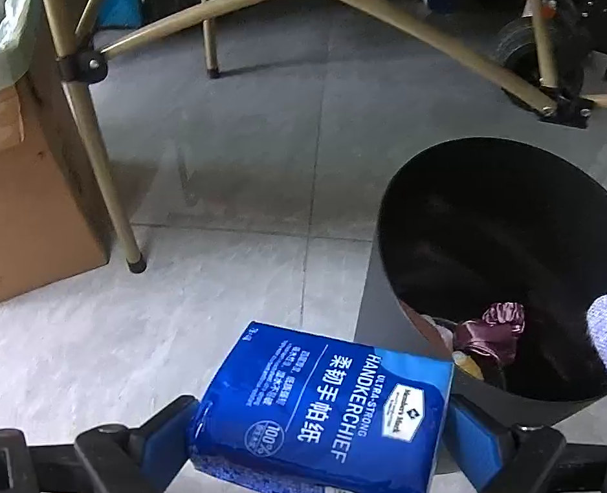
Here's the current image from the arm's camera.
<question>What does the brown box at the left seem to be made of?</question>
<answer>Cardboard</answer>
<question>Measure how far the blue handkerchief tissue pack at pixel (x=325, y=407) and the round black trash bin at pixel (x=512, y=213) are from each other.</question>
<answer>34.4 cm</answer>
<question>I'm trying to tell which is farther from the camera, point (x=194, y=63) or point (x=565, y=468).</question>
<answer>point (x=194, y=63)</answer>
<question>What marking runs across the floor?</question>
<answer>Thin straight tile seams</answer>
<question>how far away is the blue handkerchief tissue pack at pixel (x=325, y=407) from the camera in this shot</question>
<answer>12.9 cm</answer>
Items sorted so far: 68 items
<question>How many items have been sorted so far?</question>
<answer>68 items have been sorted so far.</answer>
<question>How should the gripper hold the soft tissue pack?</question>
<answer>Gently, without crushing it</answer>
<question>Need to know the nearer one: the round black trash bin at pixel (x=512, y=213) or point (x=234, y=105).</question>
<answer>the round black trash bin at pixel (x=512, y=213)</answer>
